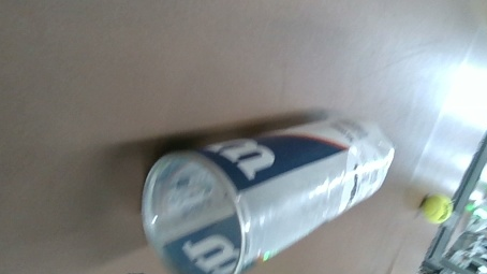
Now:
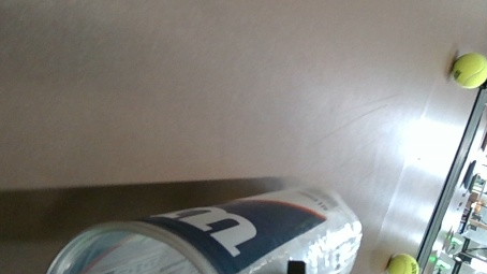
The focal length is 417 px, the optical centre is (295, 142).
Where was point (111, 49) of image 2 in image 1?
[212, 2]
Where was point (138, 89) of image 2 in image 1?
[227, 31]
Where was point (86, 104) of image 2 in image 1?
[195, 41]
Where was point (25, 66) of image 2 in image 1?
[163, 14]
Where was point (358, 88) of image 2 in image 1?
[398, 34]
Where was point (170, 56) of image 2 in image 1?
[249, 6]
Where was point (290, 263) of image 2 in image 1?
moved
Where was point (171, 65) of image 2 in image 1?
[249, 13]
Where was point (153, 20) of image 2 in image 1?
out of view
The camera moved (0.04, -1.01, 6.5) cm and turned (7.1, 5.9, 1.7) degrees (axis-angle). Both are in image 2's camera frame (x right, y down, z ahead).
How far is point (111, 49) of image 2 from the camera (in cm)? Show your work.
Same point in image 1: (212, 2)
Lens distortion: small
Corrected for the turn = (212, 2) rotated by (-7.1, -5.9, -1.7) degrees = (166, 58)
Shift in x = 166 - 111 = 55 px
Pixels from centre = 166 - 295 = -129 px
Depth = (focal length · move right - pixels from centre · move ahead) / shift = (417 · 0.04 - (-129) · 6.5) / 55 = (16.68 - (-838.5)) / 55 = 855.18 / 55 = 15.5 cm
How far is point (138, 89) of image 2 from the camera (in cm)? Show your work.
Same point in image 1: (227, 31)
Lens distortion: small
Corrected for the turn = (227, 31) rotated by (-7.1, -5.9, -1.7) degrees = (182, 86)
Shift in x = 182 - 138 = 44 px
Pixels from centre = 182 - 295 = -113 px
Depth = (focal length · move right - pixels from centre · move ahead) / shift = (417 · 0.04 - (-113) · 6.5) / 44 = (16.68 - (-734.5)) / 44 = 751.18 / 44 = 17.1 cm
